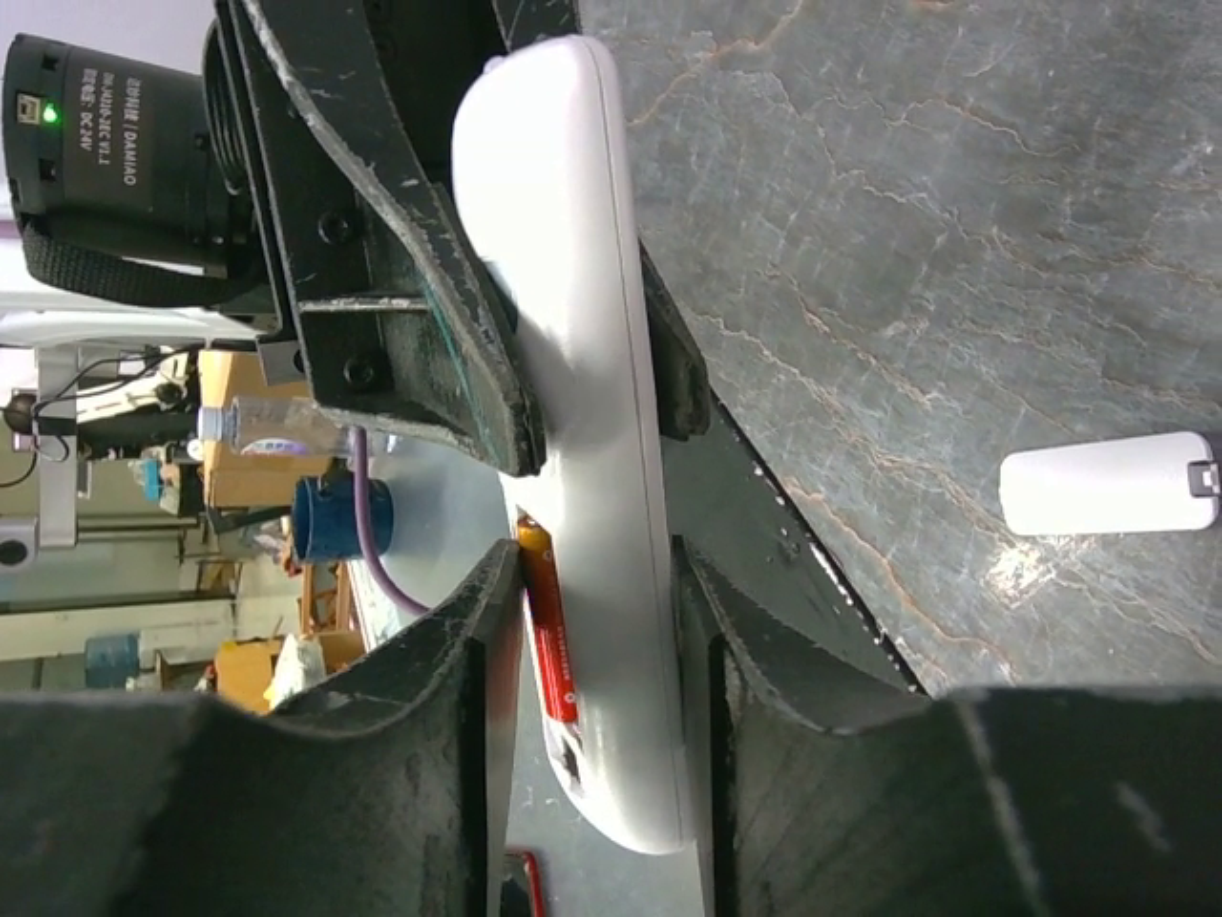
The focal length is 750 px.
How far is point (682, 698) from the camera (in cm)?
13.1
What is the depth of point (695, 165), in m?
0.392
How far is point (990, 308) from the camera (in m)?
0.257
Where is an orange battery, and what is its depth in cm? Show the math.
Location: (541, 577)
Edges: (532, 521), (562, 721)
Span in the image = √((562 − 532)² + (721 − 521)²) = 202 px
Actual span ≈ 3.8 cm
Distance from the camera = focal length × actual span / span in the image = 750 × 3.8 / 202 = 14.1 cm
